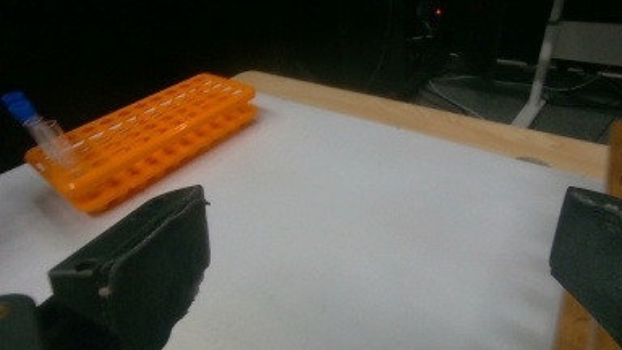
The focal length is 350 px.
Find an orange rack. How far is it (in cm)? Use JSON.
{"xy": [135, 143], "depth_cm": 38.2}
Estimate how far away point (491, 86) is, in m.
1.843
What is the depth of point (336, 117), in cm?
47.3
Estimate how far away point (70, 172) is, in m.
0.344
